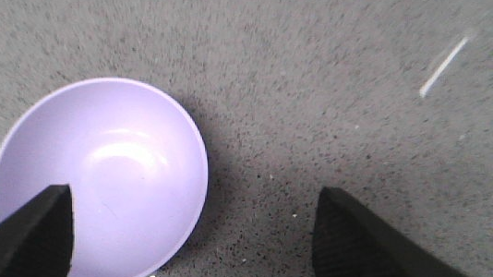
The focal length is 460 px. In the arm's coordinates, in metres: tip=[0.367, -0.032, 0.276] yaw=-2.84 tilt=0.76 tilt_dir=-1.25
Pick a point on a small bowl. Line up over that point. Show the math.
Small bowl: at (110, 138)
Going straight down, the gripper lands at: (193, 268)
Error right in the image ≈ -0.062 m
Error up in the image ≈ 0.088 m
Image right, in the arm's axes = (cos(yaw), sin(yaw)) = (cos(-2.84), sin(-2.84)) = (-0.955, -0.297)
Image up, in the arm's axes = (-sin(yaw), cos(yaw)) = (0.297, -0.955)
Move = error right × image right + error up × image up = -0.062 × (-0.955, -0.297) + 0.088 × (0.297, -0.955) = (0.085, -0.066) m
Goal = tip + move = (0.367, -0.032) + (0.085, -0.066) = (0.452, -0.098) m
Distance to move = √(0.085² + (-0.066)²) = 0.108 m
Lined up before moving (within 0.02 m)? 0.108 ≥ 0.02, so no
